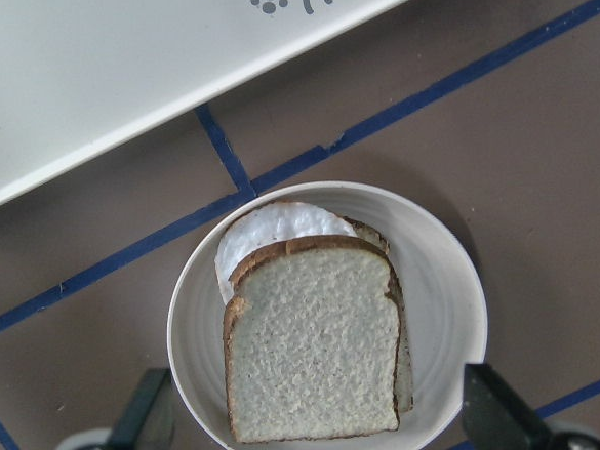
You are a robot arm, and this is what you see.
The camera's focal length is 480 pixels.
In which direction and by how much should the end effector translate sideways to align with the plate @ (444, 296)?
92 mm right
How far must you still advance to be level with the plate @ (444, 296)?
141 mm
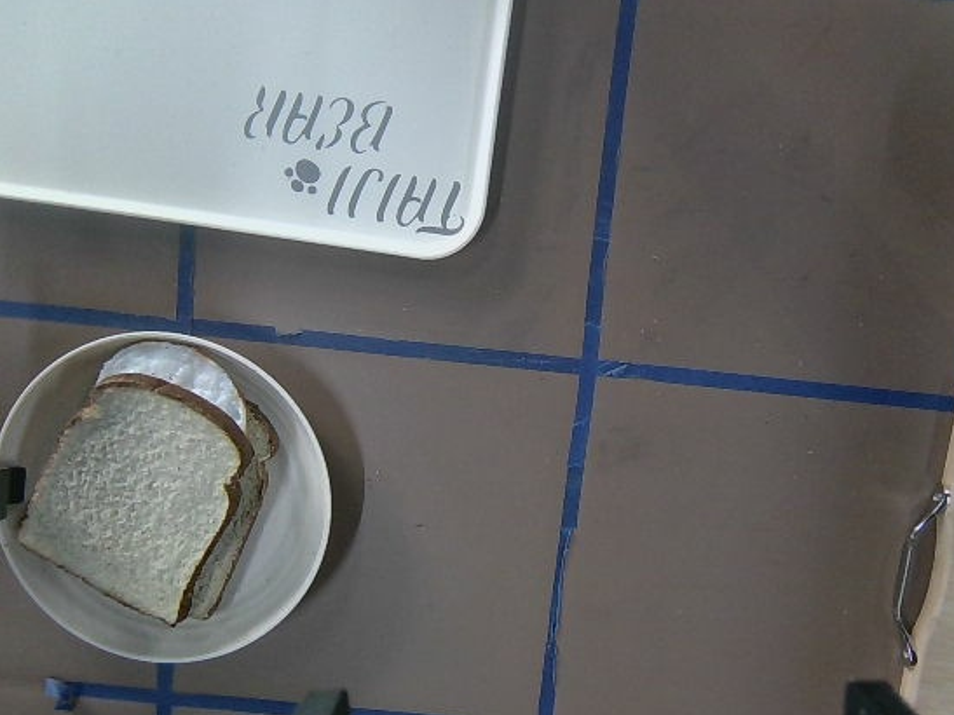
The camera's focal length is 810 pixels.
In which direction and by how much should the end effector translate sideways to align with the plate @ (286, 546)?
162 mm left
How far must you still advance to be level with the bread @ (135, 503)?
297 mm
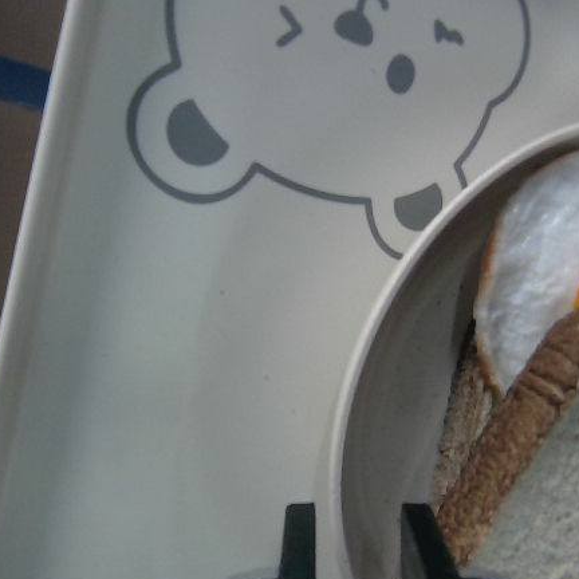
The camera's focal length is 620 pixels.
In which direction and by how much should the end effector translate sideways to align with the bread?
64 mm right
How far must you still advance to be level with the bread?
22 mm
